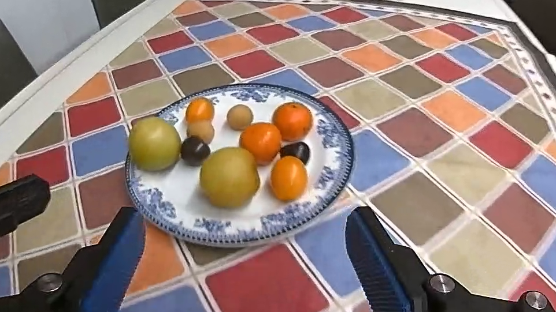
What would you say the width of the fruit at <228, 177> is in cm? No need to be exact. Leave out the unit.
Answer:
5
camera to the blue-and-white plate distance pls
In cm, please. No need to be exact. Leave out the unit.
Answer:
30
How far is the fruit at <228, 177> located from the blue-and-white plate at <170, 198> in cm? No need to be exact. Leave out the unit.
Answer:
6
